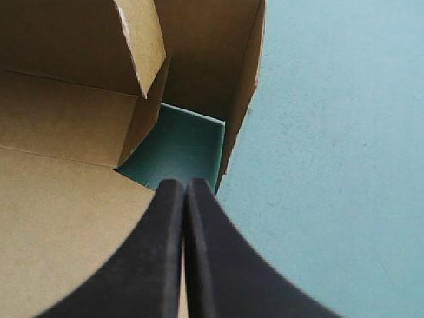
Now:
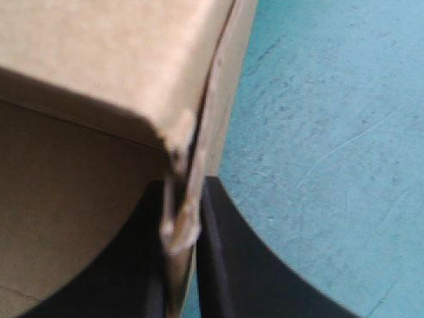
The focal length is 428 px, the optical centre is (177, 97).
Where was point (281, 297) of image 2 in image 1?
on the gripper
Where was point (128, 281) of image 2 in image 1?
on the gripper
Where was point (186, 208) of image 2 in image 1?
moved
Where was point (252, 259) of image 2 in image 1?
on the gripper
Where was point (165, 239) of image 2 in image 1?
on the gripper
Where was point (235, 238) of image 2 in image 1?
on the gripper
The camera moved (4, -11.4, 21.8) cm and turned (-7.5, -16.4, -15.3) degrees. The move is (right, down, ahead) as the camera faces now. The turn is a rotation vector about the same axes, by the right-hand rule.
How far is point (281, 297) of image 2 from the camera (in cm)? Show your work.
Same point in image 1: it moves with the camera, so can't triangulate
Depth ≈ 6.7 cm
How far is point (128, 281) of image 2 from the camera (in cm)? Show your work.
Same point in image 1: it moves with the camera, so can't triangulate
Depth ≈ 7.2 cm
